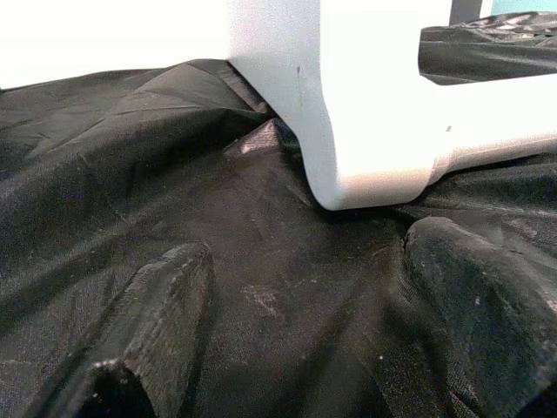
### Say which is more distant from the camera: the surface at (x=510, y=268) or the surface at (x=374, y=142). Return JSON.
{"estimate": "surface at (x=374, y=142)"}

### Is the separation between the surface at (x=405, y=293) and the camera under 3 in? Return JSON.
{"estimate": false}

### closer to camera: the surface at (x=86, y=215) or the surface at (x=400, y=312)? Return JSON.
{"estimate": "surface at (x=400, y=312)"}

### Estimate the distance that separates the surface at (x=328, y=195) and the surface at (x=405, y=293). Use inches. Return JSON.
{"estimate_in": 1.8}

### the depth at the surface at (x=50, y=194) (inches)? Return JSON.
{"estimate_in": 5.2}

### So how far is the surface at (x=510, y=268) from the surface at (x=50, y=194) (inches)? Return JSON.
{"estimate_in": 5.8}

